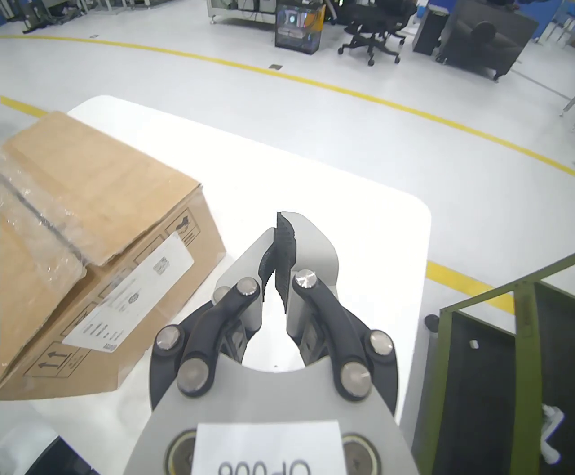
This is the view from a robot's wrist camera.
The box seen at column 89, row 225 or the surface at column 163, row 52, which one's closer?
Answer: box seen at column 89, row 225
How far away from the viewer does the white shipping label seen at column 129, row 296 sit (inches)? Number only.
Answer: 8.5
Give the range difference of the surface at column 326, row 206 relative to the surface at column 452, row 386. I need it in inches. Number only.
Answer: -9.1
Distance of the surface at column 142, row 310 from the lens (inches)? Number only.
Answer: 9.5
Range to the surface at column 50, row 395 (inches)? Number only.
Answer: 6.9
